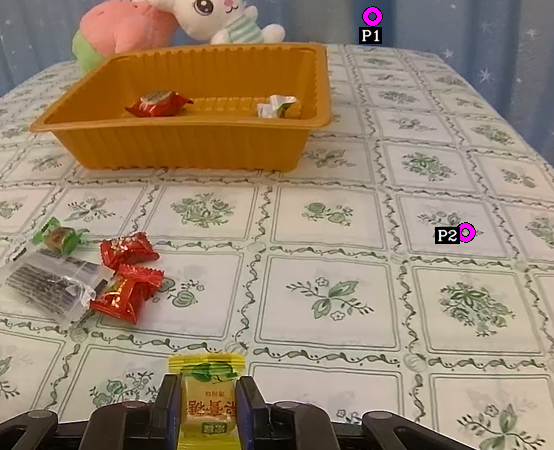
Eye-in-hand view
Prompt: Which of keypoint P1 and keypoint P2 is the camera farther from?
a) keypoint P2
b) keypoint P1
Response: b

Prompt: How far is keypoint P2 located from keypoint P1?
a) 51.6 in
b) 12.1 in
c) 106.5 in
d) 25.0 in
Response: d

